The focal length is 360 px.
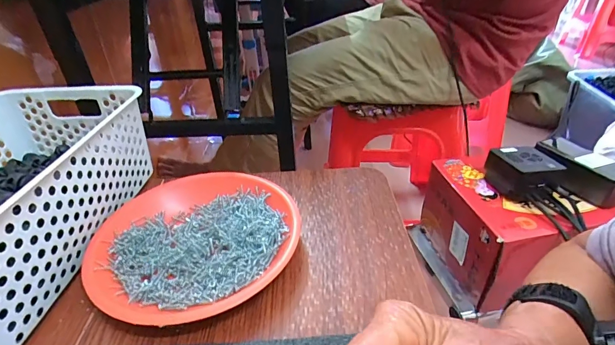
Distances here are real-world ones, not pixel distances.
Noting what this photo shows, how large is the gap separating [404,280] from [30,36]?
64.4 centimetres

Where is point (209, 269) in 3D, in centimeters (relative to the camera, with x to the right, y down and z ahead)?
(-8.7, 8.6, 32.4)

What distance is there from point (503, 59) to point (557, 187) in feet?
0.945

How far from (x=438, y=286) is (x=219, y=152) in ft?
2.025

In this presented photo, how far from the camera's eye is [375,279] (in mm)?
341

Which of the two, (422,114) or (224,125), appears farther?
(422,114)

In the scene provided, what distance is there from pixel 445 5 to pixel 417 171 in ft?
2.185

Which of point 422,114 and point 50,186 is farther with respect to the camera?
point 422,114

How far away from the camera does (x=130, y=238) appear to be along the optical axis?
0.354 meters

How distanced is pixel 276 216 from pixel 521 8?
1.968 ft

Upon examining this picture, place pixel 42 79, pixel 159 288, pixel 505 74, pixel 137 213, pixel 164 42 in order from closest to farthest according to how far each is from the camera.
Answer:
pixel 159 288, pixel 137 213, pixel 42 79, pixel 505 74, pixel 164 42

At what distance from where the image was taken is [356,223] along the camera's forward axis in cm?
39.9

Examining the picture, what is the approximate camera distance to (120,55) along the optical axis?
31.73 inches

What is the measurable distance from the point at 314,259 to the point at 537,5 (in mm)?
639

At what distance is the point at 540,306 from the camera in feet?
0.748

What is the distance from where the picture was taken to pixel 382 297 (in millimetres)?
318

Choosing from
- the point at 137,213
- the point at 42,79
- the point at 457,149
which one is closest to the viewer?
the point at 137,213

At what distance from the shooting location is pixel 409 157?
4.018 feet

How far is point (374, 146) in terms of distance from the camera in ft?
3.893

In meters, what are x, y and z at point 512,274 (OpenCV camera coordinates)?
(0.281, 0.140, 0.501)

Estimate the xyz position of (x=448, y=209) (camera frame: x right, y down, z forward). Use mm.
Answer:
(224, 59, 578)

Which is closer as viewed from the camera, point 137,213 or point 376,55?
point 137,213

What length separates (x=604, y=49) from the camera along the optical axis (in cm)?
217.4
